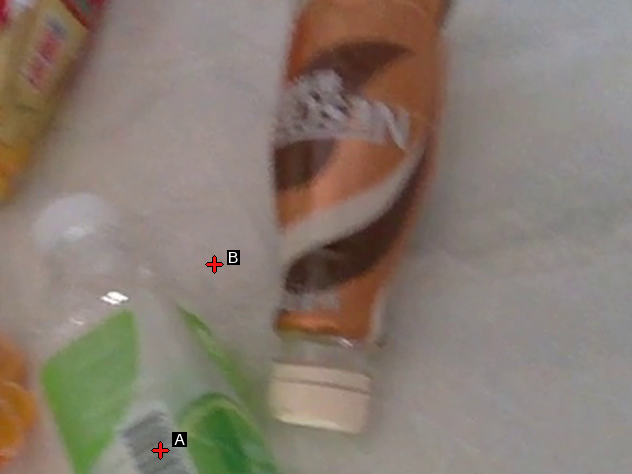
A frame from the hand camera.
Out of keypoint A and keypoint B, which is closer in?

keypoint A

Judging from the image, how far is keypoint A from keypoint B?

10.0 cm

